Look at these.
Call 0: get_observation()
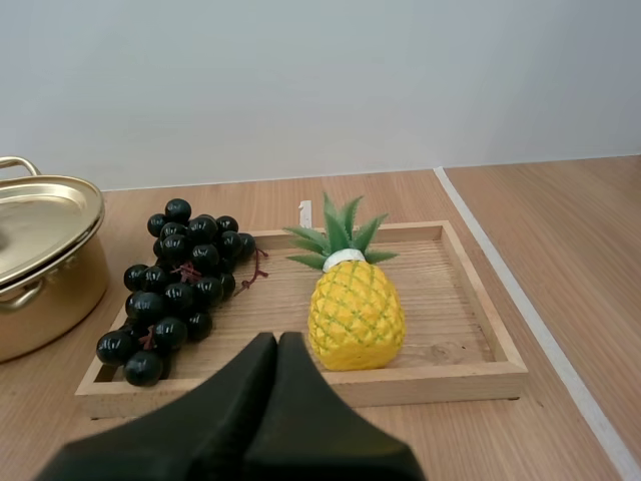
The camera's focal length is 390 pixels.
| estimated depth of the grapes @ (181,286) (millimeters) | 262 |
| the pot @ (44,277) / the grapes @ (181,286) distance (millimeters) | 90 |
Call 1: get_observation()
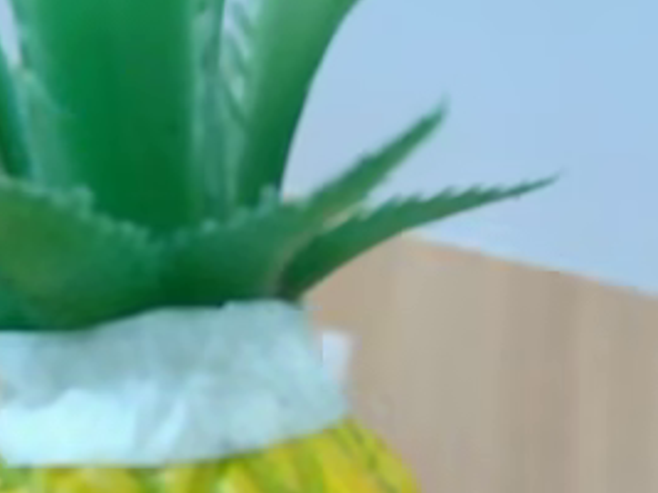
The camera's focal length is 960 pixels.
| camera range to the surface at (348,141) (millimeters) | 385 |
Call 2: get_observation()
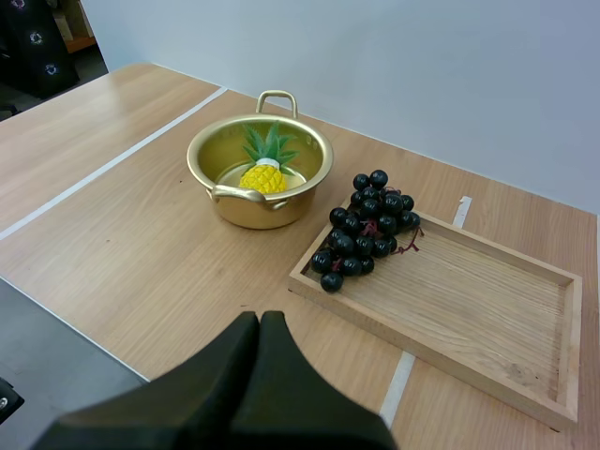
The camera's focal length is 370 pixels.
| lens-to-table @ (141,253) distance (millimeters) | 403 |
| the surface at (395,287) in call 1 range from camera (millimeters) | 428 |
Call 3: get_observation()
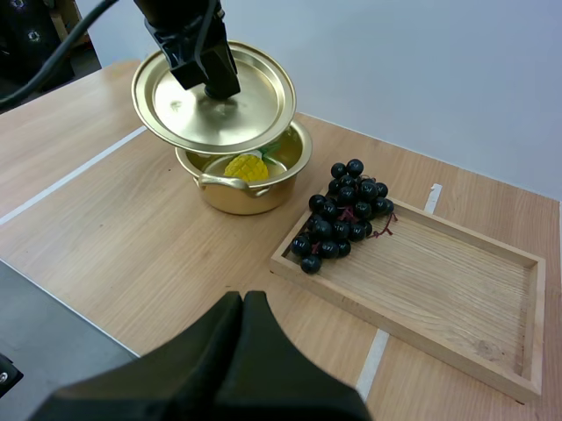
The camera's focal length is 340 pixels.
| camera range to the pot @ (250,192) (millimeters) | 374 |
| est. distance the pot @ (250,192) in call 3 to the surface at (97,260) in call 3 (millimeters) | 187 |
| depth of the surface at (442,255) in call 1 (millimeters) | 433 |
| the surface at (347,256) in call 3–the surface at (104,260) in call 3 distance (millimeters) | 271 |
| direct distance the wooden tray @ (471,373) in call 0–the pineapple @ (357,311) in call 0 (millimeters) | 77 |
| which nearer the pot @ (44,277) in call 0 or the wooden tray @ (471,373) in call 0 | wooden tray |
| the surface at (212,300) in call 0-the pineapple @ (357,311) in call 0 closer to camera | pineapple @ (357,311) in call 0 |
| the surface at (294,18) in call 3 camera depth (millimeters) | 500 |
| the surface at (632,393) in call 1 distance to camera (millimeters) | 413 |
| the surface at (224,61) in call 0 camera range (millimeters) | 404 |
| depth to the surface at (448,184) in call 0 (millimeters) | 450 |
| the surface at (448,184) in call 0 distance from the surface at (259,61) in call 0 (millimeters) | 247 |
